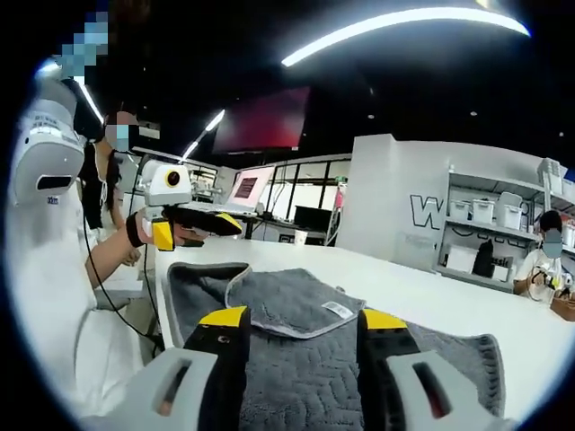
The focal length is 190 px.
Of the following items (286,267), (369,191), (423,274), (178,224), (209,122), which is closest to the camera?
(178,224)

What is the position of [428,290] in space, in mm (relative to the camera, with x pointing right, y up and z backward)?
(455, -229, -522)

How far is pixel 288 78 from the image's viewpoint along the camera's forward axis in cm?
203.6

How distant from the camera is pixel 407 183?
2501mm

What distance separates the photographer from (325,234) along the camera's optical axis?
10.192 feet

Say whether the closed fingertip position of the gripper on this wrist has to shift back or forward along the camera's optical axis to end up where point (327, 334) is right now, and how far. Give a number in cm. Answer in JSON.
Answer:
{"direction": "forward", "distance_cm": 9.6}

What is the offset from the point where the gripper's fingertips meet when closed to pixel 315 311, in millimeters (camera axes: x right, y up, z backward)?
(17, -83, -153)

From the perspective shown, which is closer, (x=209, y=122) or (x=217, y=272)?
(x=217, y=272)

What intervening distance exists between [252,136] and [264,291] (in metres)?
0.772

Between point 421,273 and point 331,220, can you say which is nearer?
point 421,273

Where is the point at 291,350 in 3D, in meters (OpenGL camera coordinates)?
(-0.007, -0.140, -0.178)

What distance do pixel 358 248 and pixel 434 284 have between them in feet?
7.276

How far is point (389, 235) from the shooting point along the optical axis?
254.2cm

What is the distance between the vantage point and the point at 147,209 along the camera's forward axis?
0.696ft

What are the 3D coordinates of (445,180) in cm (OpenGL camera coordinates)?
(212.6, 64.0, -208.3)

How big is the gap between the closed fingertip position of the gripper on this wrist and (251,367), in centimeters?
9.6

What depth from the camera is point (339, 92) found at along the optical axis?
211.4cm

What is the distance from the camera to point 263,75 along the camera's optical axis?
6.679 feet

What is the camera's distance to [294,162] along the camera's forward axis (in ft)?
16.815

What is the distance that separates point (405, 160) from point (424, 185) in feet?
1.713

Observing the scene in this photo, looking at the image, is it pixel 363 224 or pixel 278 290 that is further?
pixel 363 224

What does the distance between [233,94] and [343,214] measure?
2803 millimetres

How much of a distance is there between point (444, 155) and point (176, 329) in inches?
127.86

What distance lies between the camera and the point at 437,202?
2153 mm

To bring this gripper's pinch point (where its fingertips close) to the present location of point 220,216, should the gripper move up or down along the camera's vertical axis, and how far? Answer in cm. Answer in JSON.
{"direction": "up", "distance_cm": 6.6}

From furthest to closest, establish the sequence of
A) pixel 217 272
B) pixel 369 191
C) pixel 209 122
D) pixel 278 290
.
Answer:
pixel 209 122 > pixel 369 191 > pixel 278 290 > pixel 217 272

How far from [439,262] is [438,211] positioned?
730 mm
